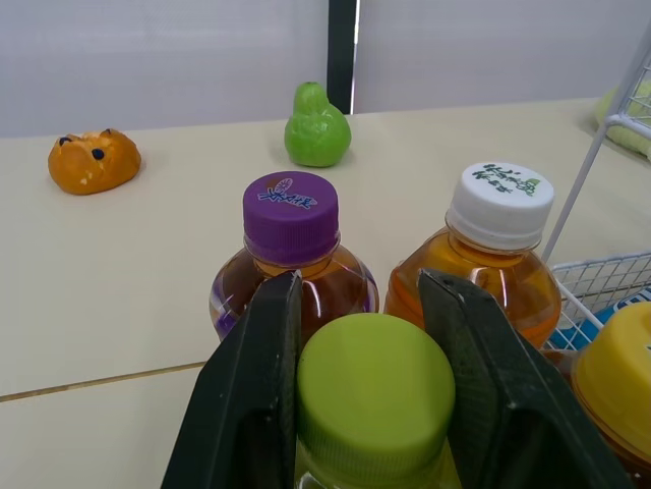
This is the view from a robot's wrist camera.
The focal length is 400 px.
[INFO] more distant: the pear toy seen at (x=316, y=131) or the purple-capped bottle seen at (x=290, y=218): The pear toy
[INFO] 3D distance between the green-capped bottle seen at (x=375, y=391) and the orange toy seen at (x=95, y=162): 16.1 inches
[INFO] larger camera distance point (x=616, y=96) or the orange toy seen at (x=95, y=162): The orange toy seen at (x=95, y=162)
[INFO] depth to the green-capped bottle seen at (x=375, y=391): 2.8 inches
